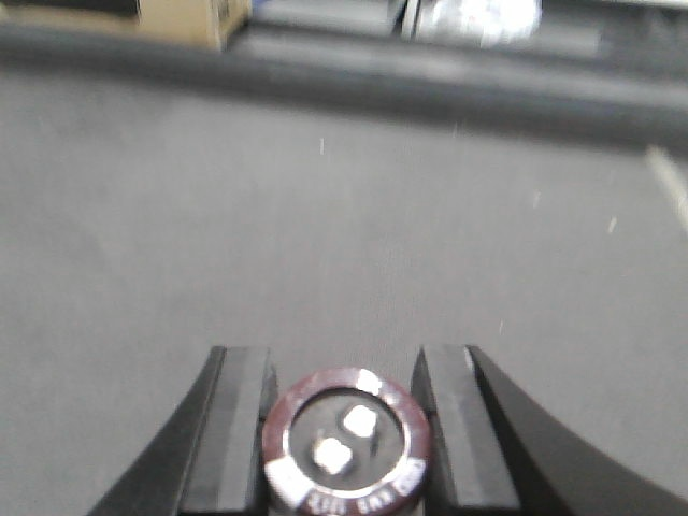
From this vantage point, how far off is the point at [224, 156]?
Somewhere near 742 millimetres.
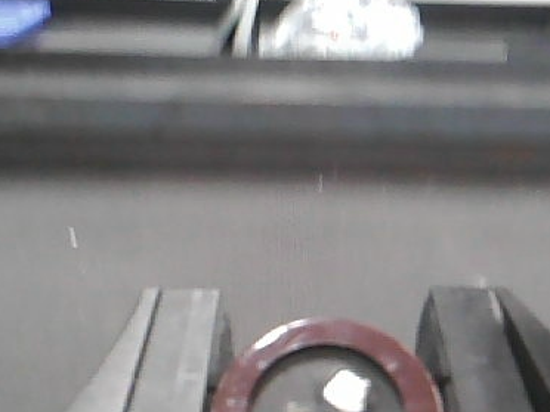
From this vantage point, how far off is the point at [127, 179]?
Somewhere near 672 millimetres.
